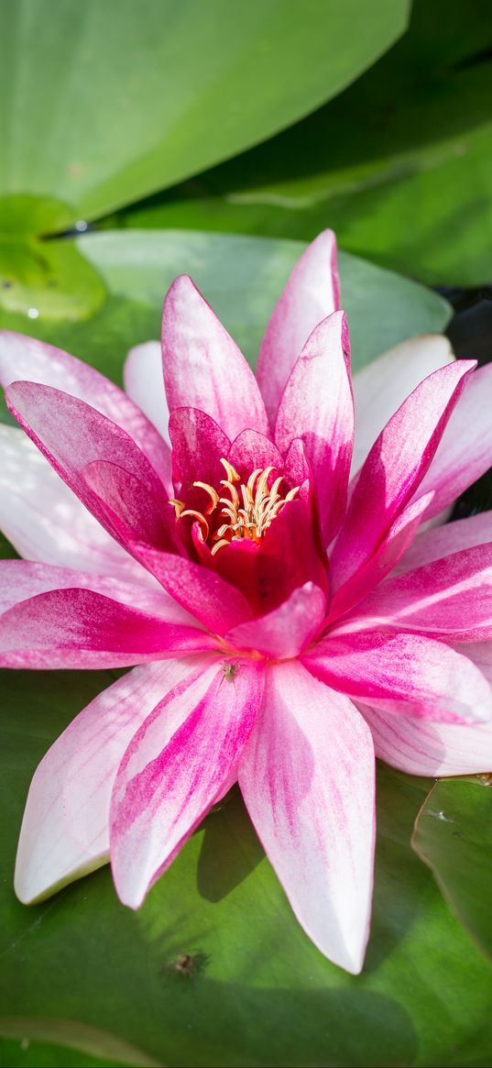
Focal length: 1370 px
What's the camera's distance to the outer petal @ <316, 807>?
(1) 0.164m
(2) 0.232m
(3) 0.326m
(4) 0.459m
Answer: 2
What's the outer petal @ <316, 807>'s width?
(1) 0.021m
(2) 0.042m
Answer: 1
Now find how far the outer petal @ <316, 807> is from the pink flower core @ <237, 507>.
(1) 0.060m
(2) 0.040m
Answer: 1
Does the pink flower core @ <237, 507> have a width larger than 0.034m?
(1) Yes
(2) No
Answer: 2
